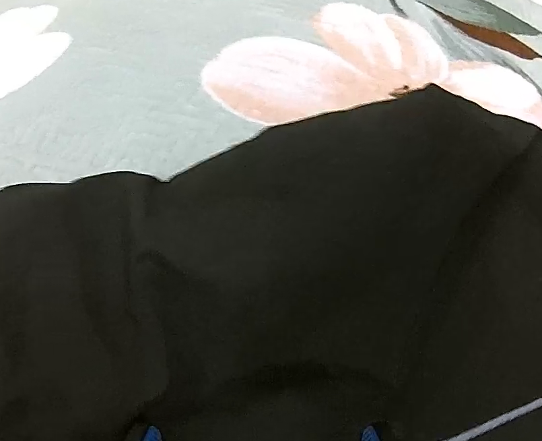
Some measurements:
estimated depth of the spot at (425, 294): 0.130 m.
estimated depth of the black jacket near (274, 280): 0.127 m.
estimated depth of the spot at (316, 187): 0.144 m.
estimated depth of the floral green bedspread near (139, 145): 0.200 m.
